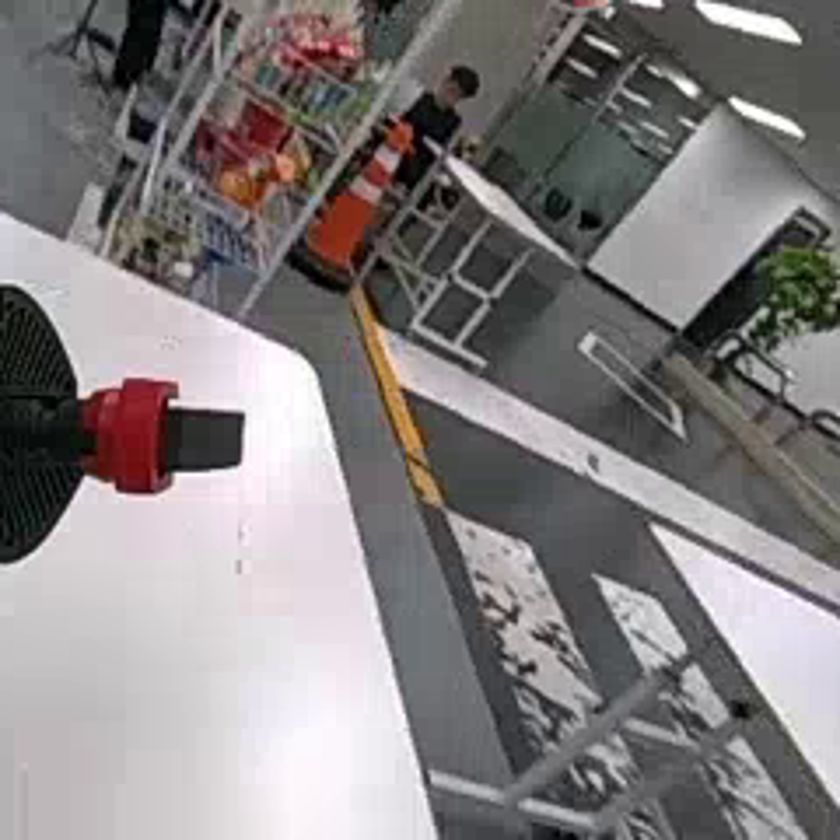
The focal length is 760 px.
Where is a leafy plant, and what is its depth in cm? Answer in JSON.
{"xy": [810, 306], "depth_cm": 666.4}
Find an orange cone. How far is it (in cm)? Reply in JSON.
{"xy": [337, 236], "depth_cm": 350.3}
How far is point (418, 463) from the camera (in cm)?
273.8
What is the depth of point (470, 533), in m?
2.560
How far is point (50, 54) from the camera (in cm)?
398.4
